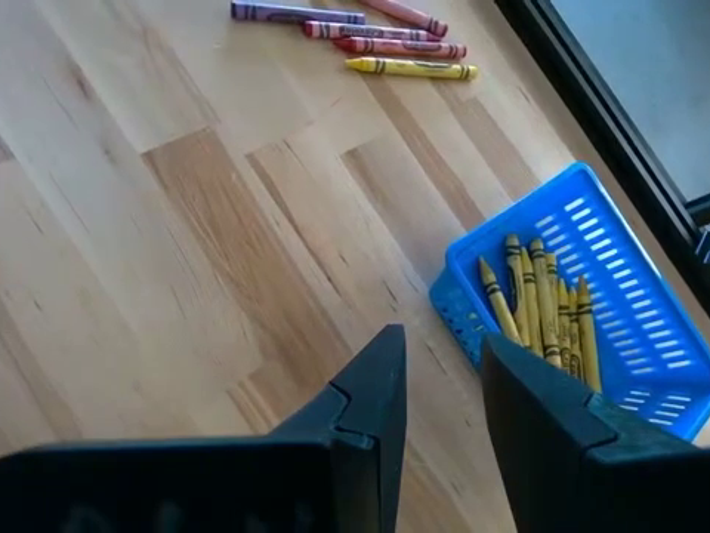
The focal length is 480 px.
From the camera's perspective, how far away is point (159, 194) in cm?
24.2

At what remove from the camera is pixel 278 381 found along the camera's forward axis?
0.771ft

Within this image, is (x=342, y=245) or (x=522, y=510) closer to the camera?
(x=522, y=510)

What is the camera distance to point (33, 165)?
23.0 cm

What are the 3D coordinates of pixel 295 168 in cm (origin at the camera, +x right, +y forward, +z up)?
(-3.2, 26.7, 5.4)

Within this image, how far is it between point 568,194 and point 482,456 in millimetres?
155

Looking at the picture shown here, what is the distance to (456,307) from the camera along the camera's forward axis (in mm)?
242

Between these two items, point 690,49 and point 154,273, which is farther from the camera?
point 690,49

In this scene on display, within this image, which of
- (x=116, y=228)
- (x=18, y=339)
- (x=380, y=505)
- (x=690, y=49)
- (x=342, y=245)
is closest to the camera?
(x=380, y=505)

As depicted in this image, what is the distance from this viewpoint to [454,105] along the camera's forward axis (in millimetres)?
311

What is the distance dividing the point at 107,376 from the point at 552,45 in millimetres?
343

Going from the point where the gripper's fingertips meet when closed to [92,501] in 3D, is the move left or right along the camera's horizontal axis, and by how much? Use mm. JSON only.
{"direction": "left", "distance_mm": 43}

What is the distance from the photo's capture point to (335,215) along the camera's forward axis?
0.266 metres

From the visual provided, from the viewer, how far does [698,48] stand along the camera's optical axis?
1.942 m

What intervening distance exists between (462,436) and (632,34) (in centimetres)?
215.2

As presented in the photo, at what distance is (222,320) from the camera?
23.5 centimetres

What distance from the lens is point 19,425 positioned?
203 mm

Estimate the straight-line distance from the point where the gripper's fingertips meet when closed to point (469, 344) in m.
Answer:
0.154

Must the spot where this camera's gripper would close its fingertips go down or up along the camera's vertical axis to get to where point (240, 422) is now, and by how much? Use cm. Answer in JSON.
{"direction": "down", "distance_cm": 5.3}

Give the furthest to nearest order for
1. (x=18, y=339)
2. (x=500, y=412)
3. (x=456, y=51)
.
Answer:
(x=456, y=51), (x=18, y=339), (x=500, y=412)

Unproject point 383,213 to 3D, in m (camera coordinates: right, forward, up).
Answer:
(0.017, 0.275, 0.030)

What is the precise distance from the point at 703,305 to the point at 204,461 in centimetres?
40.0

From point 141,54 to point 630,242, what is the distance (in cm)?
28.0

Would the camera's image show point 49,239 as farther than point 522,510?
Yes

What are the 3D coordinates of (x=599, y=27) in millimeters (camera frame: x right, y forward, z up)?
(953, 1760, 933)

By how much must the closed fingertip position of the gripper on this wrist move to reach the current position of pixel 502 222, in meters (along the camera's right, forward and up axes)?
(0.050, 0.125, 0.040)

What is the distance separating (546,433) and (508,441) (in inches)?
0.72
